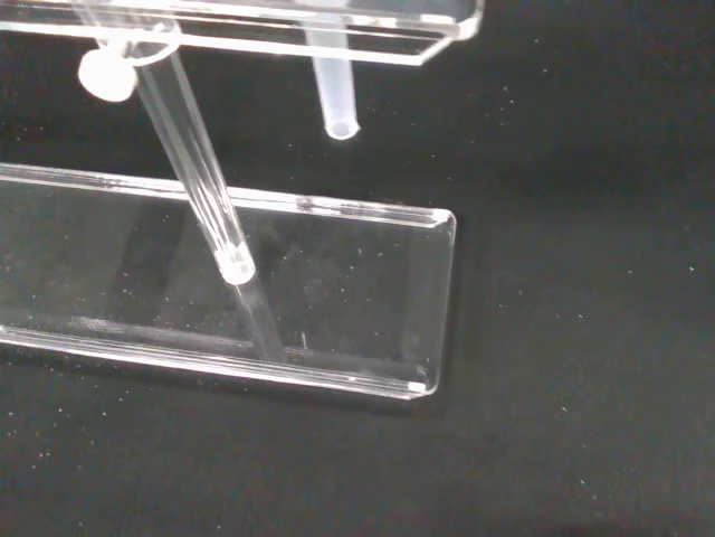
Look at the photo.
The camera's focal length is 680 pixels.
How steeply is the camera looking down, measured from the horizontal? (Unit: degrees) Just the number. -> 59
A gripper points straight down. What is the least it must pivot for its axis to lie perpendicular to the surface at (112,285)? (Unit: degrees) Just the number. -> 0
